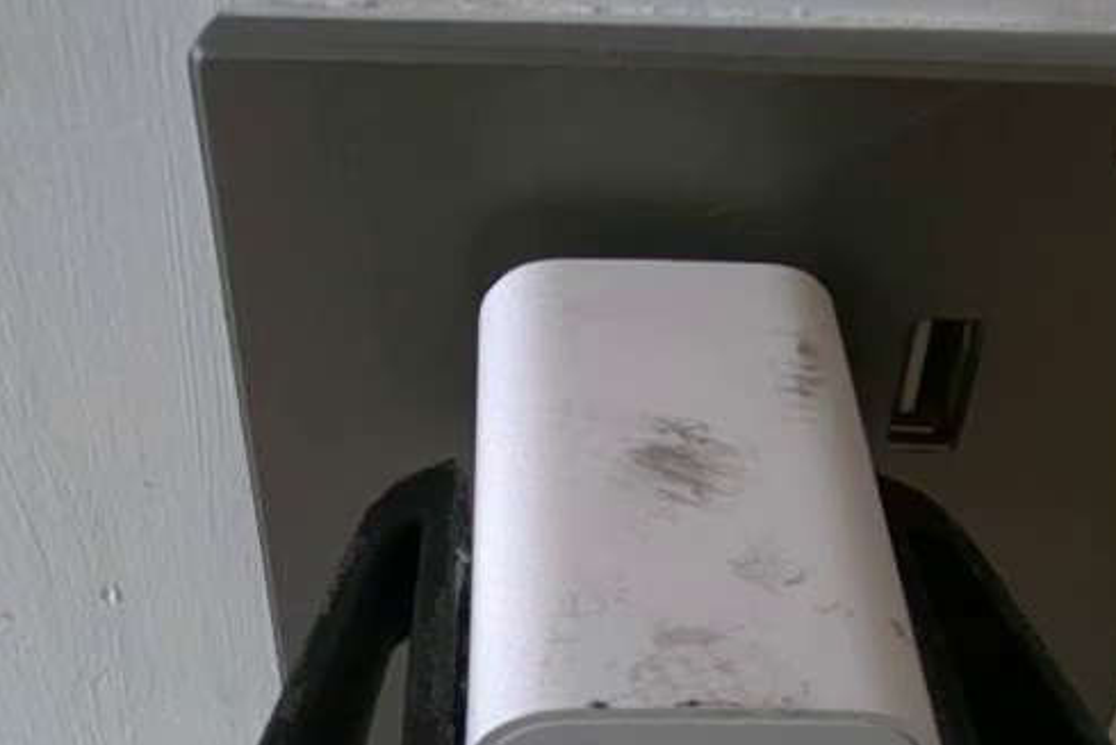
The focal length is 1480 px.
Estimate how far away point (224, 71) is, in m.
0.105
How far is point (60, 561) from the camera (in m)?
0.153
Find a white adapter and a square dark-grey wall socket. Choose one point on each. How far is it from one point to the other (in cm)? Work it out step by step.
White adapter: at (702, 741), depth ≈ 8.9 cm
Square dark-grey wall socket: at (1037, 190), depth ≈ 10.8 cm
Difference in the image plane ≈ 4.7 cm
Depth difference = 10.8 − 8.9 = 1.9 cm
Distance = √(difference in the image plane² + depth difference²) = √(4.7² + 1.9²) = 5.1 cm
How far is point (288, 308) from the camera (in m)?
0.118
